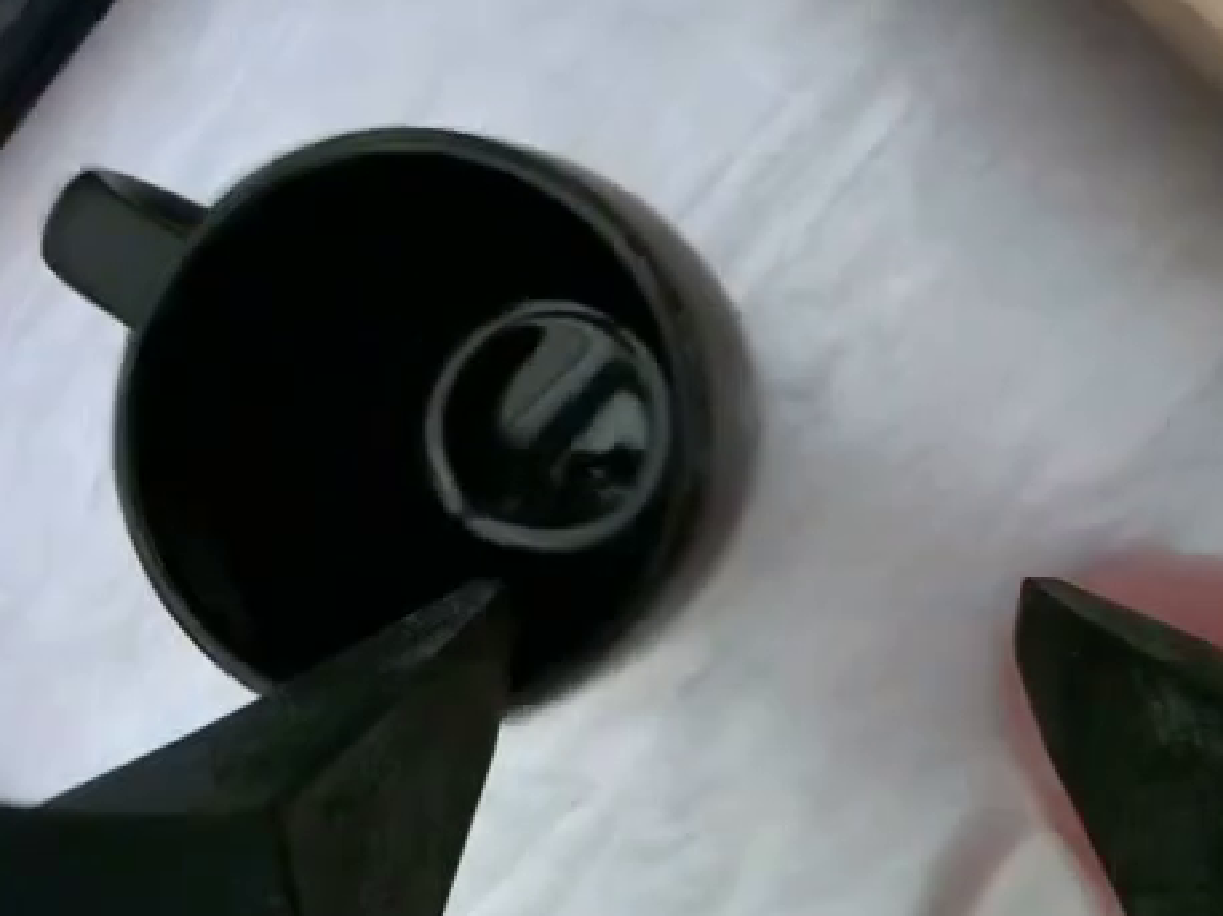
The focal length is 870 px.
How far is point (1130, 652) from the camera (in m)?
0.09
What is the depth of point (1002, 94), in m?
0.22
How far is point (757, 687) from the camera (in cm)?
23.7
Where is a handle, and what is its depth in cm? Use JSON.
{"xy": [121, 222], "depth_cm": 15.0}
